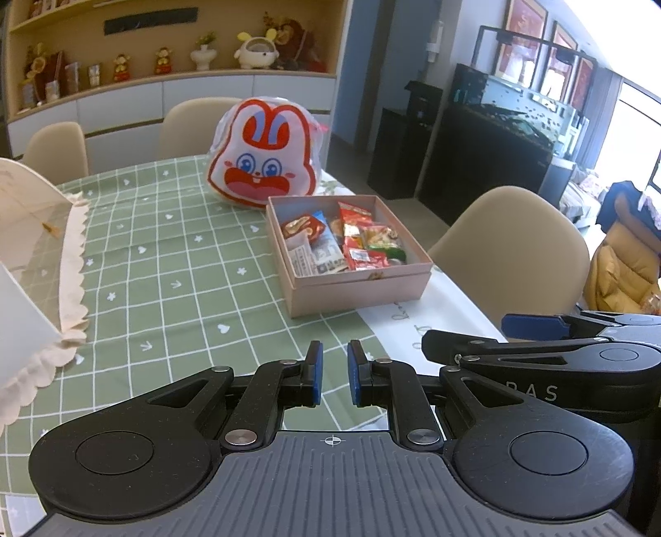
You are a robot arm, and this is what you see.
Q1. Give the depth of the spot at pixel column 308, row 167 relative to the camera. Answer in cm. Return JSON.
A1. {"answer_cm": 53.1}

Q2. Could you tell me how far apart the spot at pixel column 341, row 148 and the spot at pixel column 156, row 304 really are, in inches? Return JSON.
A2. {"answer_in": 126.9}

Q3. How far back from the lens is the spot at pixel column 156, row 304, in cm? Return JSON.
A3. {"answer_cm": 36.2}

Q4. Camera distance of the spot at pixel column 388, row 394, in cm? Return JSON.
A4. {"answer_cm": 9.4}

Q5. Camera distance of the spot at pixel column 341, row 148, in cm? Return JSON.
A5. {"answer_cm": 323.5}

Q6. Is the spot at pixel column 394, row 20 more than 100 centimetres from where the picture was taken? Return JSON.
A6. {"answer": true}

